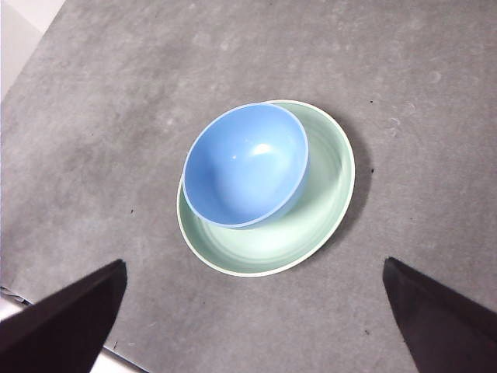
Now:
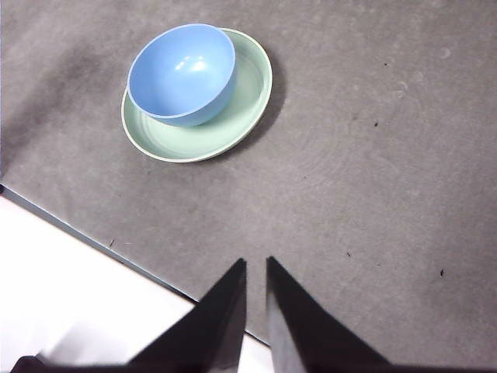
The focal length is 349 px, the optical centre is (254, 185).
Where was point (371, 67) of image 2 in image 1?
[356, 107]
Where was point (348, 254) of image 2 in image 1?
[366, 331]
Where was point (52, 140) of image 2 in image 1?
[53, 238]
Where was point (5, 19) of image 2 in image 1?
[6, 123]
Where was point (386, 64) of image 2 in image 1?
[372, 102]
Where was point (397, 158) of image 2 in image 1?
[402, 206]
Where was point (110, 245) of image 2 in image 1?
[114, 348]
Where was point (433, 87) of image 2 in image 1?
[429, 117]
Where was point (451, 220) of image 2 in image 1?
[481, 274]
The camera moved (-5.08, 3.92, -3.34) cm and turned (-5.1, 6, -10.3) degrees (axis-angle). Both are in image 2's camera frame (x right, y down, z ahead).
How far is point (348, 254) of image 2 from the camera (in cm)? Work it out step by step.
In image 1: (366, 331)
Lens distortion: small
Corrected for the turn = (366, 331) rotated by (5.1, -6, 10.3) degrees = (301, 306)
Shift in y = 306 - 254 = 52 px
Pixels from centre = 306 - 185 = 121 px
Depth = (focal length × move down - pixels from centre × move ahead) / shift = (349 × 3.92 - 121 × (-3.34)) / 52 = (1368.08 - (-404.14)) / 52 = 1772.22 / 52 = 34.1 cm
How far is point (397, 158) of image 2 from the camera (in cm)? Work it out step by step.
In image 1: (402, 206)
Lens distortion: small
Corrected for the turn = (402, 206) rotated by (5.1, -6, 10.3) degrees = (357, 197)
Shift in x = 357 - 397 = -40 px
Pixels from centre = 357 - 254 = 103 px
Depth = (focal length × move right - pixels from centre × move ahead) / shift = (349 × (-5.08) - 103 × (-3.34)) / (-40) = (-1772.92 - (-344.02)) / (-40) = -1428.9 / (-40) = 35.7 cm
